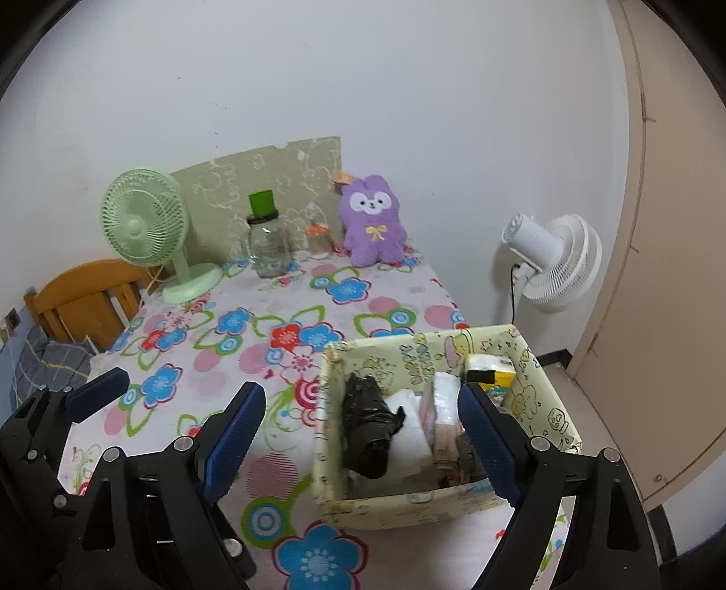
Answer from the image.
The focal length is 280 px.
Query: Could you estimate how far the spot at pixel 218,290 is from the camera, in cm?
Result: Looks like 57.9 cm.
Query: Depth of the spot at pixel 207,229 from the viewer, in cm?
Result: It's 64.7 cm away.
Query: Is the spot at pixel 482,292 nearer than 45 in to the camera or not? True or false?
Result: True
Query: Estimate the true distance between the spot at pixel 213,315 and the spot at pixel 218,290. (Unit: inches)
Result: About 4.1 in apart.
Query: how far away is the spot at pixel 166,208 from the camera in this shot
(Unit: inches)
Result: 16.1 in.
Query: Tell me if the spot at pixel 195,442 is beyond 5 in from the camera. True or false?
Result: False
